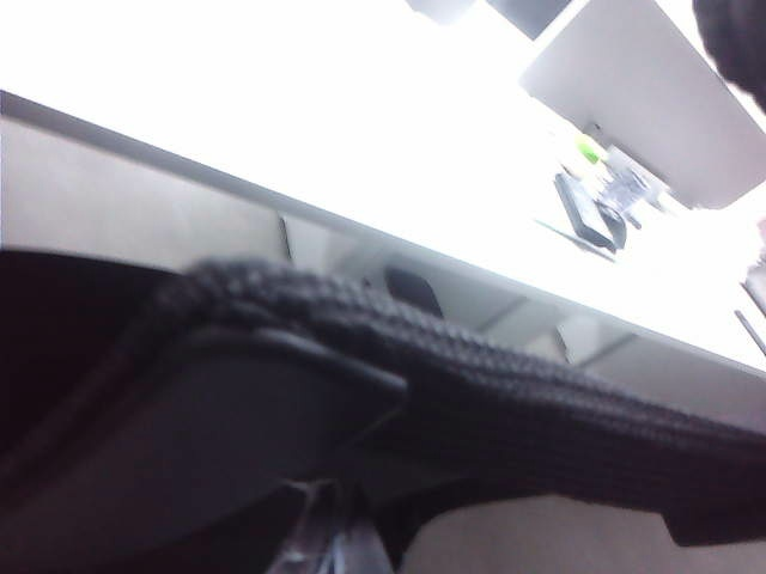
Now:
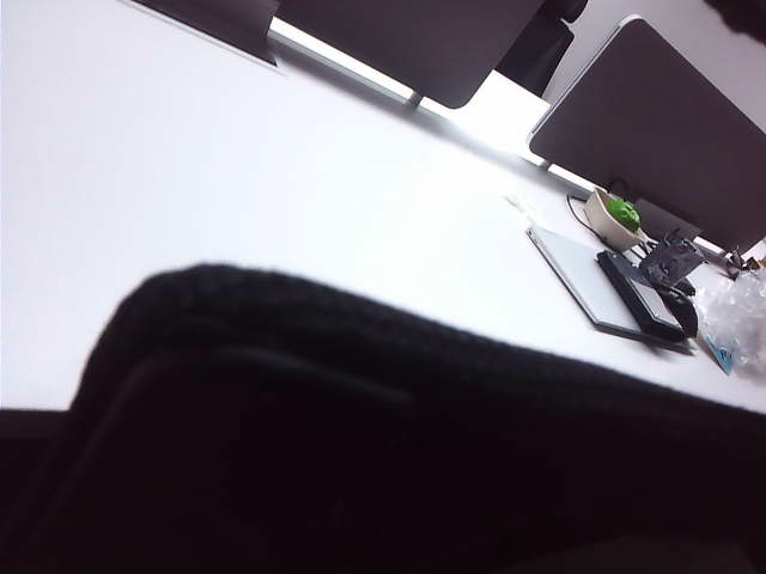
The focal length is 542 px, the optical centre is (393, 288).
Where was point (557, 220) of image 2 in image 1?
[524, 141]
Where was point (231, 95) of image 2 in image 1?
out of view
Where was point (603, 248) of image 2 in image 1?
[562, 171]
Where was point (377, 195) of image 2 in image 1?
[355, 71]
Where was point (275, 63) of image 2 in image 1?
out of view
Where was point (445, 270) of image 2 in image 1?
[404, 140]
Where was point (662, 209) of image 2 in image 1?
[632, 159]
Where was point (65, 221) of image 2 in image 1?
out of view
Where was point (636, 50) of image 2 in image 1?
out of view
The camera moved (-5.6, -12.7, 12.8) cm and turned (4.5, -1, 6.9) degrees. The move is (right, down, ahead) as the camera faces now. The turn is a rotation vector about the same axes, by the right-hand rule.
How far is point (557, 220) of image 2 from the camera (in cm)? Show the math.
In image 1: (524, 141)
Lens distortion: small
Corrected for the turn = (524, 141) rotated by (-4.5, 1, -6.9) degrees = (516, 170)
Disparity in y = 170 - 220 = -50 px
Pixels from centre = 170 - 288 = -118 px
Depth = (focal length × move down - pixels from centre × move ahead) / disparity = (542 × (-12.7) - (-118) × 12.8) / (-50) = (-6883.4 - (-1510.4)) / (-50) = -5373 / (-50) = 107.5 cm
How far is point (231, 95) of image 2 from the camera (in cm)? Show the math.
In image 1: out of view, so can't triangulate
Depth by eye ≈ 65.8 cm
